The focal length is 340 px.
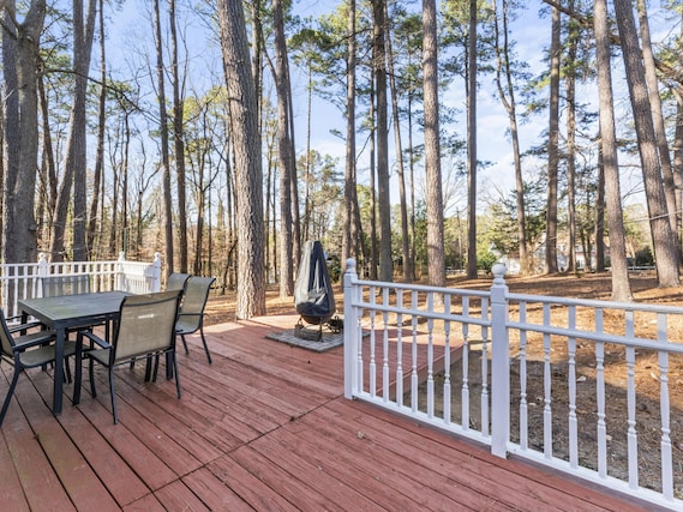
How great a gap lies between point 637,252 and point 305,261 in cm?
2205

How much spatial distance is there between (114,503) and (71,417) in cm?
118

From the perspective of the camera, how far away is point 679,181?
10975 millimetres

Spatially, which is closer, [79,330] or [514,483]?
[514,483]

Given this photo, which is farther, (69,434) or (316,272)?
(316,272)

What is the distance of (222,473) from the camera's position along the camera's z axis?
71.9 inches

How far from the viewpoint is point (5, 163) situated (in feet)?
21.2

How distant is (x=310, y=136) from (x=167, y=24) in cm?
667

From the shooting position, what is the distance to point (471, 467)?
1.85 m

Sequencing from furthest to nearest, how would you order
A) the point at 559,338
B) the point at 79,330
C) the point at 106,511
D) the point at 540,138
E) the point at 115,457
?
the point at 540,138 → the point at 559,338 → the point at 79,330 → the point at 115,457 → the point at 106,511

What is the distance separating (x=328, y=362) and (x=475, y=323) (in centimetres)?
189

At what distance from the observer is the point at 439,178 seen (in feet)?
21.1

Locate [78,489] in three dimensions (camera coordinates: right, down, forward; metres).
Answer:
(-1.30, 1.16, 1.69)

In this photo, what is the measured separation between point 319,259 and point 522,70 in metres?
13.2

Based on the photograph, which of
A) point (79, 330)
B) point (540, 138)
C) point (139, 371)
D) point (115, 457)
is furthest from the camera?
point (540, 138)

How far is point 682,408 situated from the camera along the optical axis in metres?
3.21

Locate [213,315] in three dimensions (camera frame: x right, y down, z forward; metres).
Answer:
(-2.75, 1.28, 7.29)

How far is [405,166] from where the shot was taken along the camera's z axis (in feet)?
53.2

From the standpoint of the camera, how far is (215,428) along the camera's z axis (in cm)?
228

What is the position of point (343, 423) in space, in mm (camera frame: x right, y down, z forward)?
(18, 1152, 2328)

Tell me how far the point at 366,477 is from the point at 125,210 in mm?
16499

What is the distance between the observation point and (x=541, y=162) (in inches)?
540

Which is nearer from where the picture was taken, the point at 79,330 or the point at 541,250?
the point at 79,330
